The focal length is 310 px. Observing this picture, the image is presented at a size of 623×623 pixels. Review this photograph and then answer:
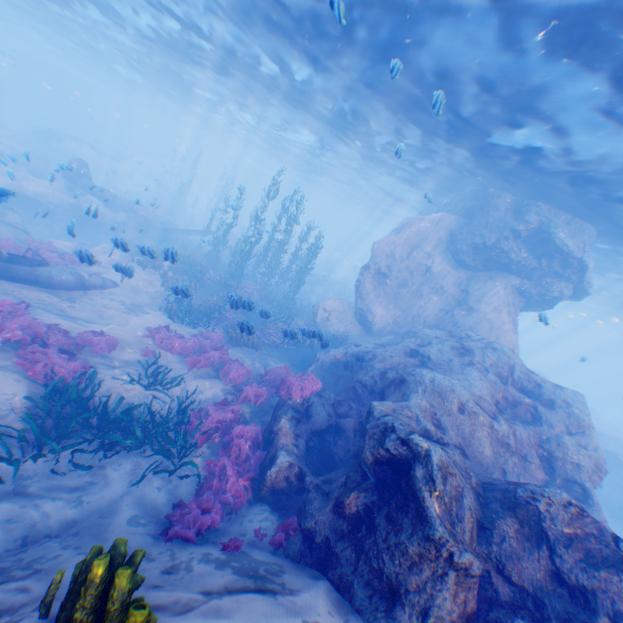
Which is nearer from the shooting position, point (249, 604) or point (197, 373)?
point (249, 604)

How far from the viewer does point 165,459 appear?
24.8ft

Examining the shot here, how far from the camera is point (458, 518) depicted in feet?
15.9

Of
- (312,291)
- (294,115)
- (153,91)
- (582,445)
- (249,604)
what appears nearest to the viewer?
(249,604)

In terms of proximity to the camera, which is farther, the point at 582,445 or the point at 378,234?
the point at 378,234

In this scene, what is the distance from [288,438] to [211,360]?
16.5 feet

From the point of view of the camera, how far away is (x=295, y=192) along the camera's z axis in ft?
73.5

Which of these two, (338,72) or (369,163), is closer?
(338,72)

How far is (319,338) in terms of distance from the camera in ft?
36.7

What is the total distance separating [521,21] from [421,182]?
15582 millimetres

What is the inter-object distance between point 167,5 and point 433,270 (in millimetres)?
18901

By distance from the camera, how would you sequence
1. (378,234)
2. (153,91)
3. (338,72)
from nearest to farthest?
(338,72) → (153,91) → (378,234)

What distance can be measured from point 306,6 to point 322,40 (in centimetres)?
151

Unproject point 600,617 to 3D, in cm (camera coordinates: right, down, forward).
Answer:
(417, 442, 450)

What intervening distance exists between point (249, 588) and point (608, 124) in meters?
13.9

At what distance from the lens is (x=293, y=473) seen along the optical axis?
700 cm

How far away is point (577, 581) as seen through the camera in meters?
4.83

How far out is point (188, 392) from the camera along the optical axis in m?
9.90

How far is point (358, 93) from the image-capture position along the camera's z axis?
1441 centimetres

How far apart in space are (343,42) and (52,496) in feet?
50.9

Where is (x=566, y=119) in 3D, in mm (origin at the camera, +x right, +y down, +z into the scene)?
(7897, -5965, 9664)

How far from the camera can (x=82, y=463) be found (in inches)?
255

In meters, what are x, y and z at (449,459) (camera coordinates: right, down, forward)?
(2.48, 2.68, 5.61)
